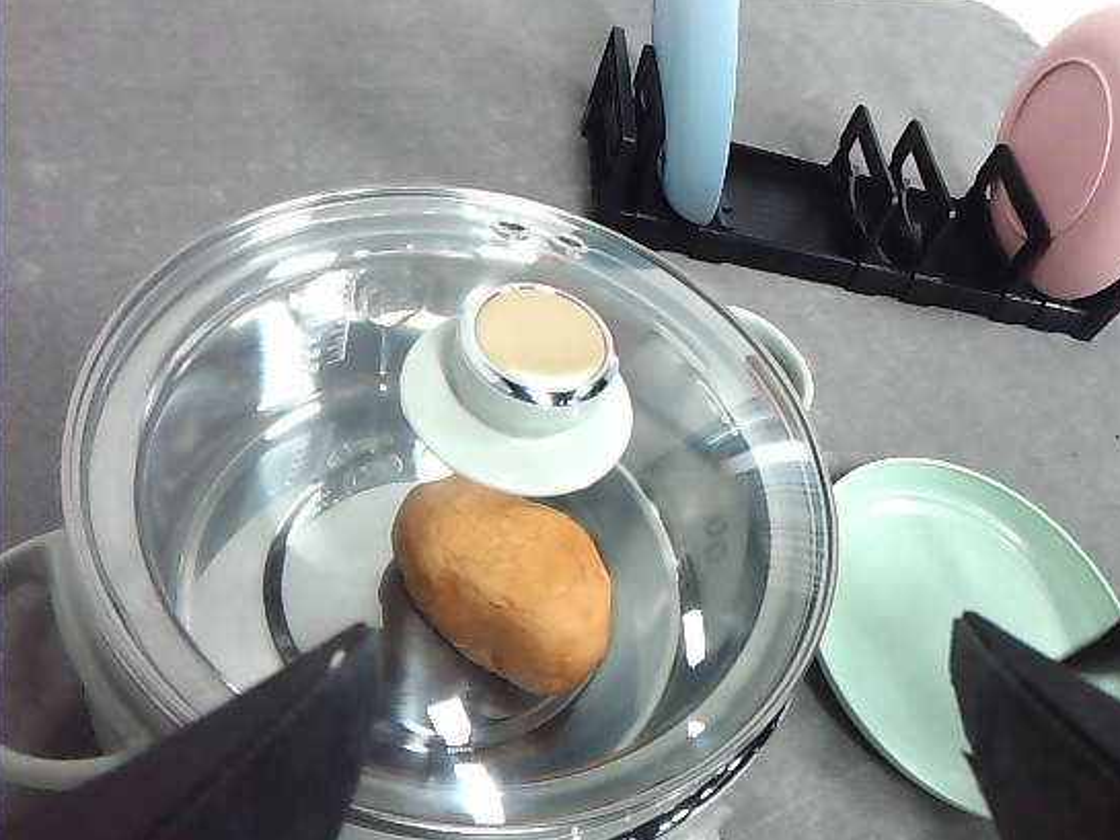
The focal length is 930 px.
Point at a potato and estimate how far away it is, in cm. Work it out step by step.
Pixel: (504, 584)
Edges: (404, 503), (605, 652)
Span in the image = √((605 - 404)² + (652 - 503)²) = 250 px
Physical span ≈ 9.2 cm
Depth = focal length × physical span / span in the image = 930 × 9.2 / 250 = 34.2 cm
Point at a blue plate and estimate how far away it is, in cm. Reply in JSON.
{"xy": [695, 60], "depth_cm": 50.9}
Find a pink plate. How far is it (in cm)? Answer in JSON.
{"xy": [1086, 142], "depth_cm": 62.5}
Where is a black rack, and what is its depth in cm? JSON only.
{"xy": [818, 204], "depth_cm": 71.0}
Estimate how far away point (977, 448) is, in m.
0.62
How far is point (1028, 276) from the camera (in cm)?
69.9
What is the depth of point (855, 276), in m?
0.66
